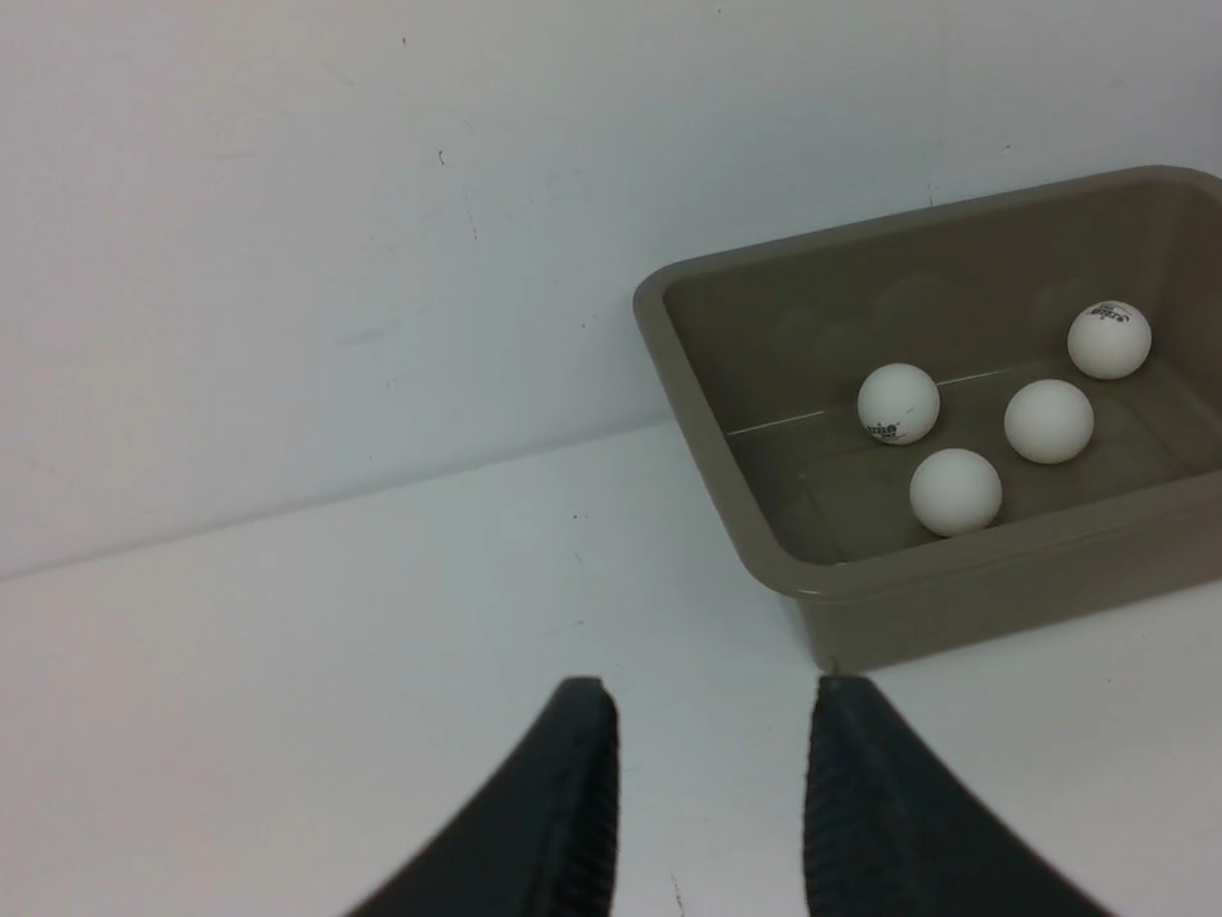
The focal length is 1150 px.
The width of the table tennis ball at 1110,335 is 4 centimeters.
